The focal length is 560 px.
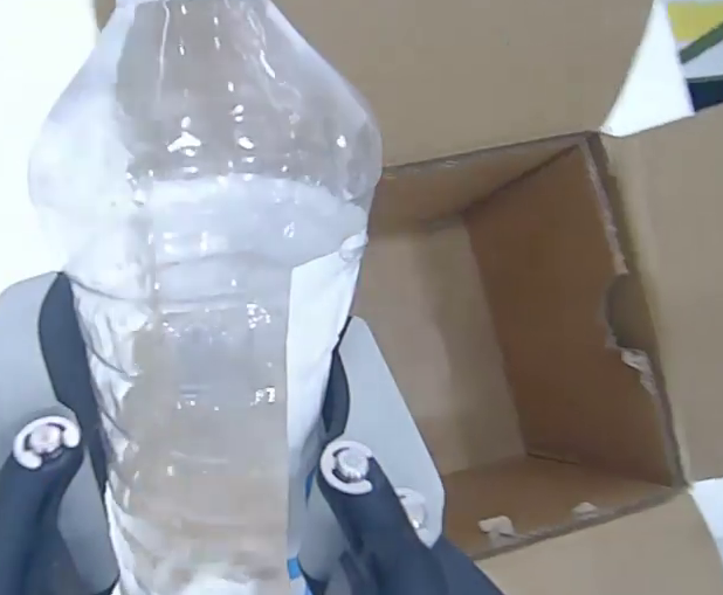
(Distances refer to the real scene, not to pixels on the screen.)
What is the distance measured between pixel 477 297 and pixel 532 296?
65 millimetres

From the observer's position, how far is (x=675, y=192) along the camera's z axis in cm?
38.9

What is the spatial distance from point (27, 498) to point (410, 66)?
0.966 feet

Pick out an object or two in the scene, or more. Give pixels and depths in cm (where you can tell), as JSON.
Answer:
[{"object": "box", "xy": [532, 318], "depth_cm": 49.5}, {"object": "clear water bottle", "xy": [204, 175]}]

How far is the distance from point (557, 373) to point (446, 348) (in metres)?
0.09

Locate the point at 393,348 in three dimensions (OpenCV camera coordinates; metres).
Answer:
(0.027, 0.045, 0.513)

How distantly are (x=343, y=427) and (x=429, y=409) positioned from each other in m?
0.42

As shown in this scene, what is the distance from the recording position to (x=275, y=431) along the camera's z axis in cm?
9.8

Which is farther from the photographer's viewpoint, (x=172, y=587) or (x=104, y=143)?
(x=172, y=587)

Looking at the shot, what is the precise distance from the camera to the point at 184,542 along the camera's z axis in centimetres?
10.1

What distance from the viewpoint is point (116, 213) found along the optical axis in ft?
0.26

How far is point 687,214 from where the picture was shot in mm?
387

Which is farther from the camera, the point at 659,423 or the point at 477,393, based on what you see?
the point at 477,393

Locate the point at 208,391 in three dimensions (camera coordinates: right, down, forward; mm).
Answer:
(-25, 15, 89)

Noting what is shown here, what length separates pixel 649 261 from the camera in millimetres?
393

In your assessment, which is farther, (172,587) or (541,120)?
(541,120)

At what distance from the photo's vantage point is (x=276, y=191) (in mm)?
84

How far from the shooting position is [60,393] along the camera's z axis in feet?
0.29
